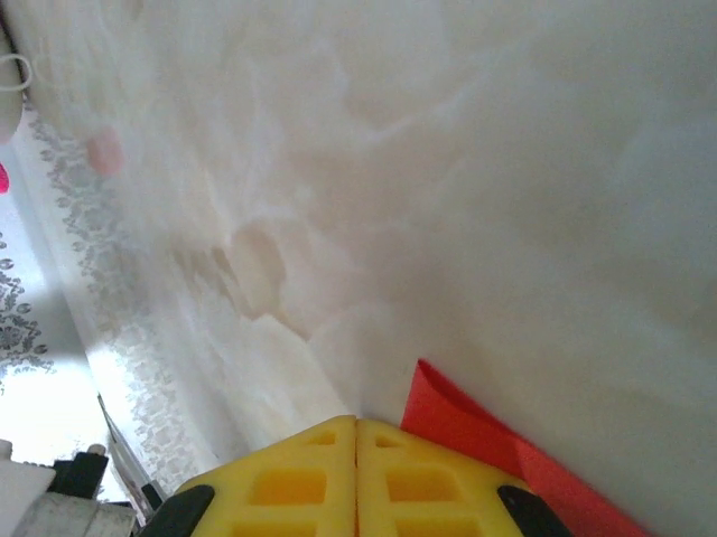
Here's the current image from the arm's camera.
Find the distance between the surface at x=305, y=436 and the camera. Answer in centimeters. 8.0 centimeters or so.
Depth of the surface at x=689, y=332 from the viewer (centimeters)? Depth: 4.3 centimeters.
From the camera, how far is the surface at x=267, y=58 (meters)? The camera is 0.081 meters from the surface at x=267, y=58.
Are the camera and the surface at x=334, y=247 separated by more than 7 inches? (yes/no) No
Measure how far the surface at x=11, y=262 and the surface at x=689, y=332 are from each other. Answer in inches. Around 26.3 inches, point to point.
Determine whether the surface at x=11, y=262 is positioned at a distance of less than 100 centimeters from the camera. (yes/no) Yes
